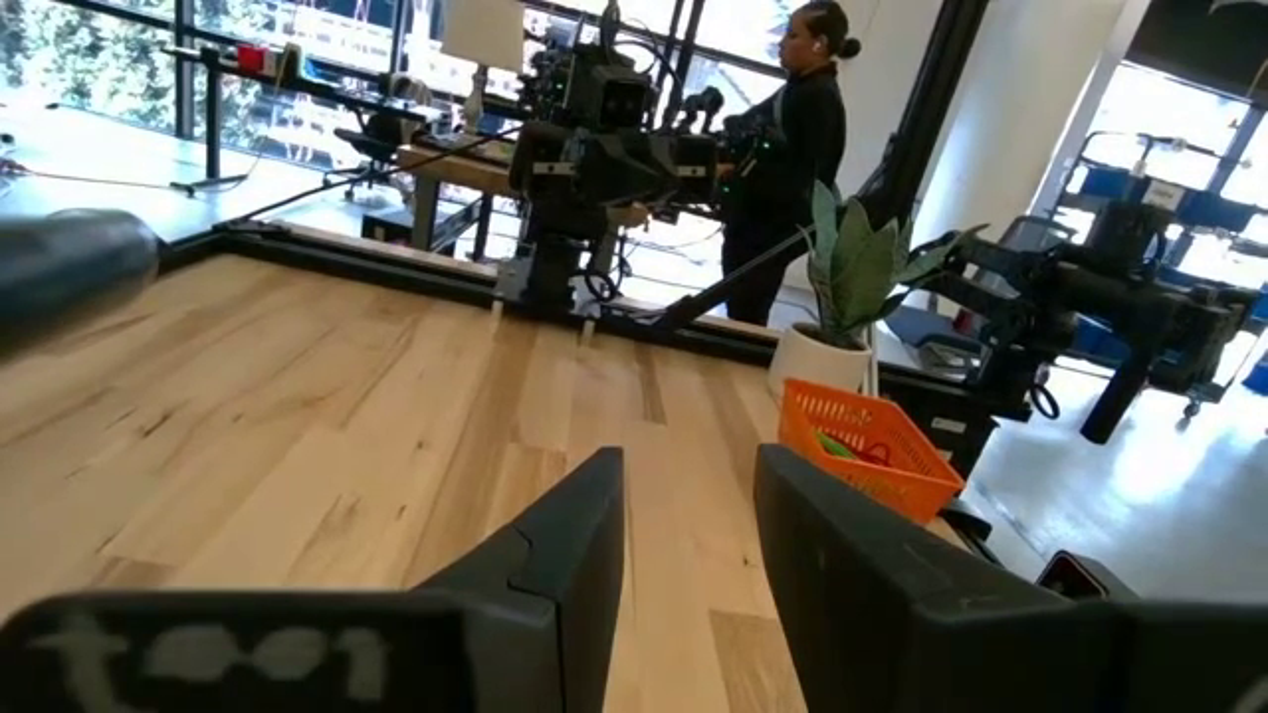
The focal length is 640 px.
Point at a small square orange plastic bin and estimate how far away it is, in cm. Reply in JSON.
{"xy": [908, 478], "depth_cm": 46.0}
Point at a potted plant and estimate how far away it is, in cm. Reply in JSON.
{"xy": [860, 264], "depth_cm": 64.9}
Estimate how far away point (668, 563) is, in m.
0.39
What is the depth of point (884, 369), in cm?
81.8
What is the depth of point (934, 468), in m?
0.51
